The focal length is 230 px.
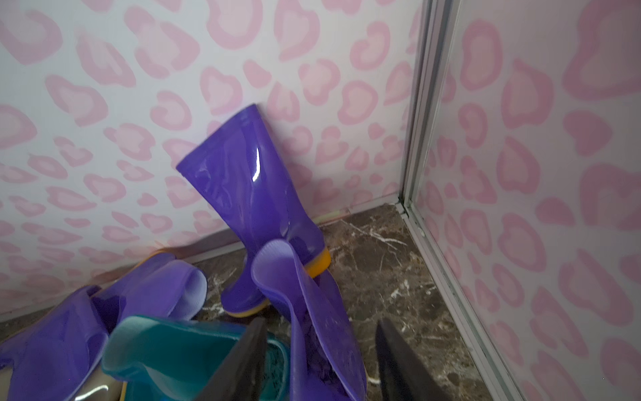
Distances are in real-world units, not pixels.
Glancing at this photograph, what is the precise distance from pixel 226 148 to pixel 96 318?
35.6 centimetres

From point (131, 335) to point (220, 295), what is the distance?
30.3 cm

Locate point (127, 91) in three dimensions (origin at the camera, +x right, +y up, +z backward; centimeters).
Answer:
(-26.1, 13.6, -30.1)

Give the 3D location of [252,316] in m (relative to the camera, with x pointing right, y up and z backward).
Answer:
(-0.134, -0.213, -0.440)

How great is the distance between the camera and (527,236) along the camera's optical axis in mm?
280

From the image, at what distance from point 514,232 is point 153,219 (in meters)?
0.63

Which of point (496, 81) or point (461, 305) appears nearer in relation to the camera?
point (496, 81)

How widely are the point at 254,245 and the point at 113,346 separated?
22.3 cm

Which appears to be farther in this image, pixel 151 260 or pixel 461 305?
pixel 151 260

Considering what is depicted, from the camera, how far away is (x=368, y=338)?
1.299 ft

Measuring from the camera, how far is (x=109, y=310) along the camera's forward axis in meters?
0.43

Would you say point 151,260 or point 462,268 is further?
point 151,260

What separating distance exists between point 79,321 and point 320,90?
1.818 feet

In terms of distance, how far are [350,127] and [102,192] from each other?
0.46 meters

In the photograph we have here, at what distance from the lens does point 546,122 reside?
22.2 cm

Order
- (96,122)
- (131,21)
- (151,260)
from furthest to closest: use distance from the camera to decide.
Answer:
(151,260) → (96,122) → (131,21)

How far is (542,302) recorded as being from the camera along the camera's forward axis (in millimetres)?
283

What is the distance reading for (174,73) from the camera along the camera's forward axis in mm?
297

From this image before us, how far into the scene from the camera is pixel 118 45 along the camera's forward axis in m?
0.27

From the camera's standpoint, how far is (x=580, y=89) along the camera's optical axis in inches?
7.47

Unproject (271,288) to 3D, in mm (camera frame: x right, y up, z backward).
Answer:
(-45, -75, -204)

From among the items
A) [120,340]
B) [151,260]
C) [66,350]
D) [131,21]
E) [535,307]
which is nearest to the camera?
[120,340]

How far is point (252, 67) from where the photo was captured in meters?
0.31
